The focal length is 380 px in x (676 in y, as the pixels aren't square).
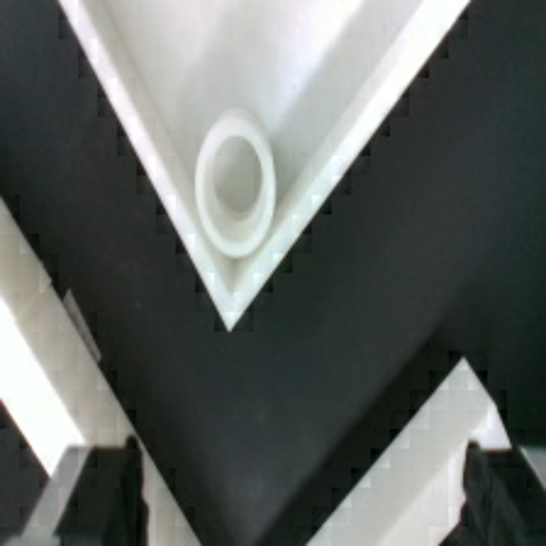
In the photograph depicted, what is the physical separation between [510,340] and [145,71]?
212mm

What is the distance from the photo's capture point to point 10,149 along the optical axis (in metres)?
0.190

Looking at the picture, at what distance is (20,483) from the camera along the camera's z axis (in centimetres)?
21.1

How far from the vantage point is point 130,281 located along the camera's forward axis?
0.204m

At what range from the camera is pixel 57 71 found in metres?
0.185

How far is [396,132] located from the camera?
0.196 meters

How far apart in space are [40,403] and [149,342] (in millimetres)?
53

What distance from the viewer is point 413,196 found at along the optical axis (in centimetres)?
20.2

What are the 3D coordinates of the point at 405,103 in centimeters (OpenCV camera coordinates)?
(6.5, -4.7, 19.4)

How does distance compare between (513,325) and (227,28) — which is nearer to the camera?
(227,28)

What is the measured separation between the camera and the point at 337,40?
0.620 ft

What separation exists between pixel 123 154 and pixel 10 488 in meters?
0.122

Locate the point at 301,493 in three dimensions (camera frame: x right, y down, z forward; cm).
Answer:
(1.4, 7.5, 22.8)

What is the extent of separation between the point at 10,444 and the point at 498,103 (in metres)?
0.275

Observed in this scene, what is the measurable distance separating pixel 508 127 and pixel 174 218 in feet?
0.559

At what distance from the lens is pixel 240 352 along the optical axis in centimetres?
21.2

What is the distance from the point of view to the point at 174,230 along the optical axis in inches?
7.88

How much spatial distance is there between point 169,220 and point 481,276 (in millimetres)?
168

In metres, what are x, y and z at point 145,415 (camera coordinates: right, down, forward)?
(-0.074, 0.046, 0.217)

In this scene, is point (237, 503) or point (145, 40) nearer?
point (145, 40)

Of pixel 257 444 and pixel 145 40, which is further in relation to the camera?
pixel 257 444
